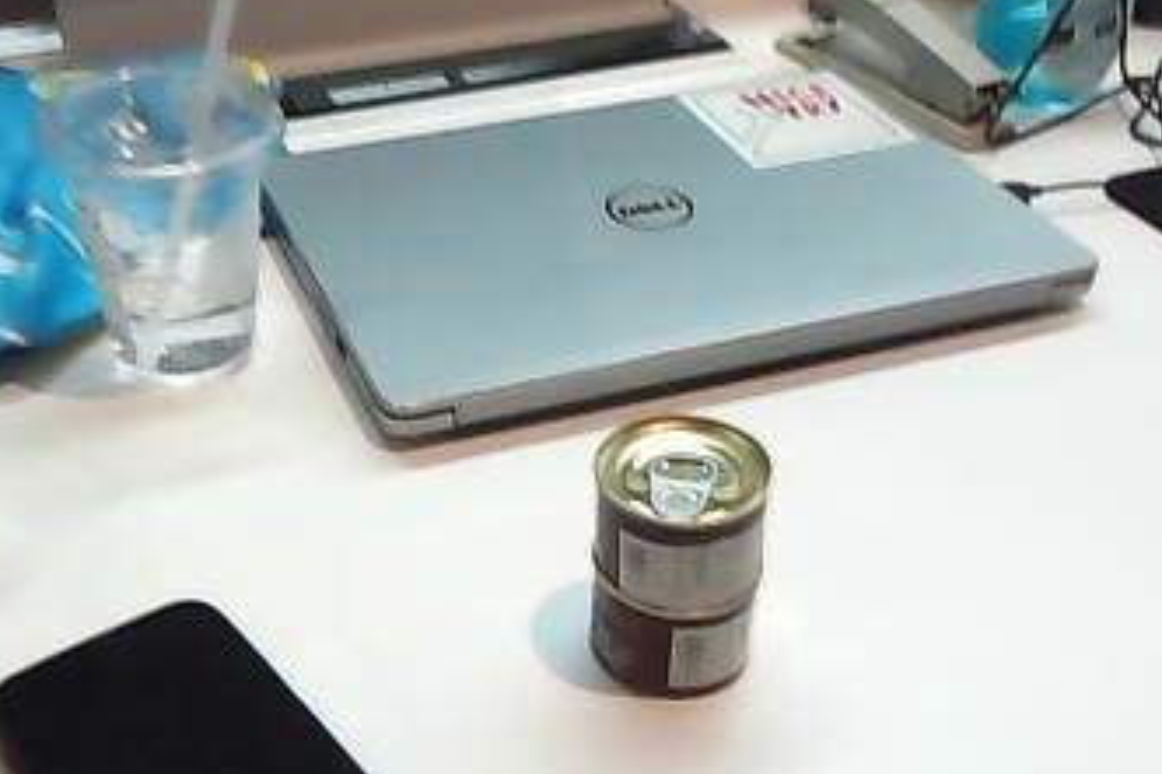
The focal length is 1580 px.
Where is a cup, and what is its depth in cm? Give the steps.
Location: (162, 166)
Edges: (149, 61), (201, 376)
Size in the image = sqrt((201 - 149)^2 + (376 - 61)^2) = 319 px
Physical size ≈ 12.8 cm
Distance = focal length * physical size / size in the image = 1580 * 12.8 / 319 = 63.4 cm
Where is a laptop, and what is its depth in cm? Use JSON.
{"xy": [537, 264], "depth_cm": 68.7}
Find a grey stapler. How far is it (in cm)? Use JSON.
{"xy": [880, 33], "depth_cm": 86.6}
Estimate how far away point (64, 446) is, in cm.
61.8
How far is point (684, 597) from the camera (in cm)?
48.2
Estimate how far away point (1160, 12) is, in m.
0.962
